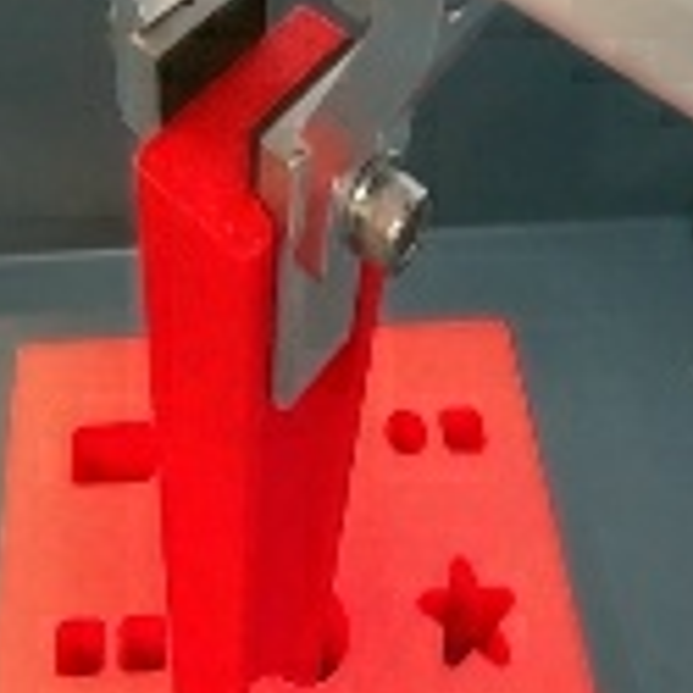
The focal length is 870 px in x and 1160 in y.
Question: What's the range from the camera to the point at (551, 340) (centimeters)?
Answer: It's about 48.7cm away.

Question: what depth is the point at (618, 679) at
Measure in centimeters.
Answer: Looks like 39.2cm.

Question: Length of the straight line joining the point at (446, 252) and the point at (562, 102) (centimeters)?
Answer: Just about 8.2cm.

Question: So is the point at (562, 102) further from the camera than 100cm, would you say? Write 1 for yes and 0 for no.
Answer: 0

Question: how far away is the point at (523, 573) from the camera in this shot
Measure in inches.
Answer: The depth is 13.9in.

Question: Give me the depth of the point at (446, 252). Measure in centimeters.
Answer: 51.3cm or so.

